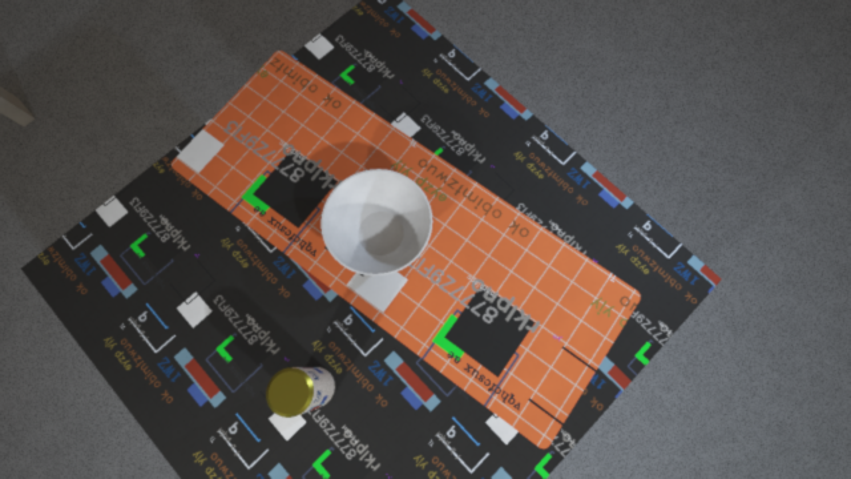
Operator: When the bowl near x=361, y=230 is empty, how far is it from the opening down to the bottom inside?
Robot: Around 61 millimetres
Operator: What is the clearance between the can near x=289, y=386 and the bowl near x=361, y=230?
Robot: Around 132 millimetres
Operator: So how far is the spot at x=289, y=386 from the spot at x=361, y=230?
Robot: Around 258 millimetres
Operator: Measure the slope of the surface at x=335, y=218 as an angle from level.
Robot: Around 59 deg
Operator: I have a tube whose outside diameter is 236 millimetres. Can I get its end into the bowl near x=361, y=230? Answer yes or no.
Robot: No
